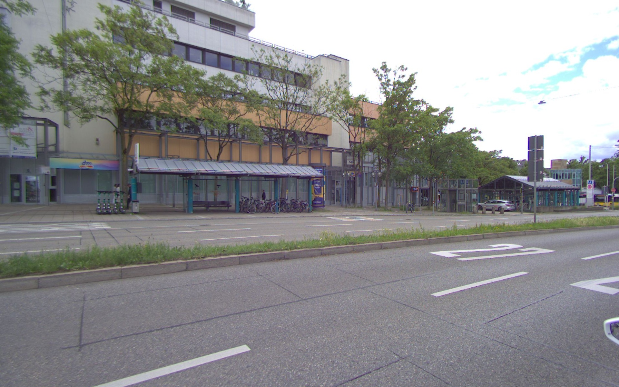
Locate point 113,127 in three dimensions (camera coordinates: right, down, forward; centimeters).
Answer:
(-1718, -565, 2744)

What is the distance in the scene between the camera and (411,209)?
31.5 meters

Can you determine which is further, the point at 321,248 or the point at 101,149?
the point at 101,149

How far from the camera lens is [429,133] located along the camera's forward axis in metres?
38.7

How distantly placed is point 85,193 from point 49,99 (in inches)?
291

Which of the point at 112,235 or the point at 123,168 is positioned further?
the point at 123,168

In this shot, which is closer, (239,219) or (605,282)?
(605,282)

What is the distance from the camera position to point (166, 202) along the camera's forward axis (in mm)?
26851

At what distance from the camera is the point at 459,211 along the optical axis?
3129cm

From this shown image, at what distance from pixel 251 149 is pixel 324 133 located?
10.8 metres

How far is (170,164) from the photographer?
1942 centimetres

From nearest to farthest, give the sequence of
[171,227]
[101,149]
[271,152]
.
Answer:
[171,227], [101,149], [271,152]

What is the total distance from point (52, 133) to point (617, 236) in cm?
3481

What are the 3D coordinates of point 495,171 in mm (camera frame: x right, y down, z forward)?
(29298, -3793, 50745)

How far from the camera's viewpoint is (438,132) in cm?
3849

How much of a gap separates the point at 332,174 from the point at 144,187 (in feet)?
72.0

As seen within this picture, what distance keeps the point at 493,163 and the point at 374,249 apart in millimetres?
50935

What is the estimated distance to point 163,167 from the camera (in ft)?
61.5

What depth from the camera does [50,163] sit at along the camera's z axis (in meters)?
22.3

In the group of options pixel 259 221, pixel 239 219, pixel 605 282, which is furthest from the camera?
pixel 239 219

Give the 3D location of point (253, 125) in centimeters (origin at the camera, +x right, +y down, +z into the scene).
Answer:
(-445, -513, 2420)

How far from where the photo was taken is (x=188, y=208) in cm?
2126

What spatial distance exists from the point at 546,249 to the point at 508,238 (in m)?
1.89
